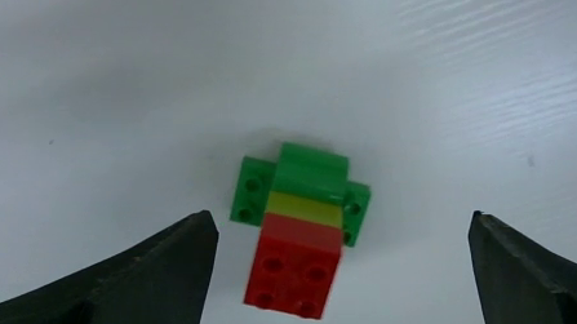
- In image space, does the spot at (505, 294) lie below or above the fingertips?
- below
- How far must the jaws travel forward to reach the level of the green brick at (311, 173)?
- around 5.7 centimeters
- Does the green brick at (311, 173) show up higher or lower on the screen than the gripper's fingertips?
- higher
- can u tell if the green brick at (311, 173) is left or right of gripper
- left
